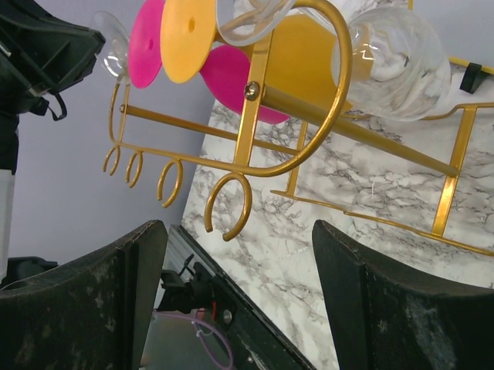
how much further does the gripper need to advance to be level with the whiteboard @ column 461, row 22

11.6 inches

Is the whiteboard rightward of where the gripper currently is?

yes

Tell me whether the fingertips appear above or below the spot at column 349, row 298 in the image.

above

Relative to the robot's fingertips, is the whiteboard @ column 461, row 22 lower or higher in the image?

higher

